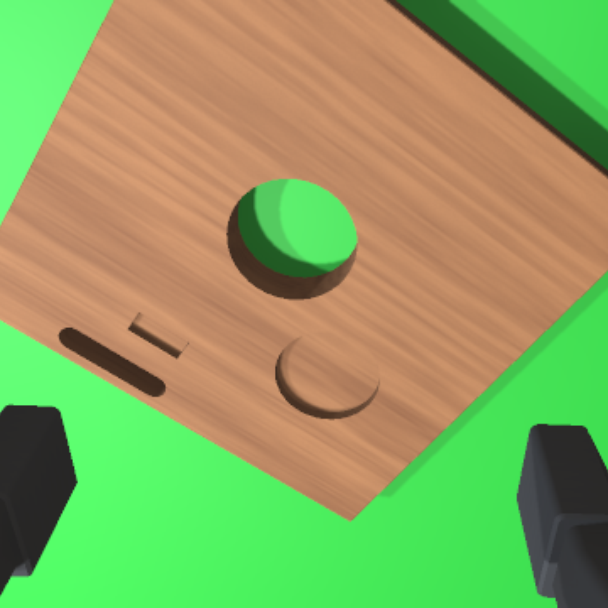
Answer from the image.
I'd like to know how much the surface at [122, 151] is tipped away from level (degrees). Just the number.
0
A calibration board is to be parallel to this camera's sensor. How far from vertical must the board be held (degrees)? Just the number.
60
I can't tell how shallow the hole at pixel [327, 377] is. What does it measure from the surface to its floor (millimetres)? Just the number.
5
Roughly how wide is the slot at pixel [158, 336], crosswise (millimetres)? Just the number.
10
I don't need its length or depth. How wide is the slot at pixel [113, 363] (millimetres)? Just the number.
10
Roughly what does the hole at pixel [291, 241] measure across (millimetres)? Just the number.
47
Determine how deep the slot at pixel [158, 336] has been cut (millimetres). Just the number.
4
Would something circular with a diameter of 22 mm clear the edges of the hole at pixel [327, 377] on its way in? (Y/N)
Y
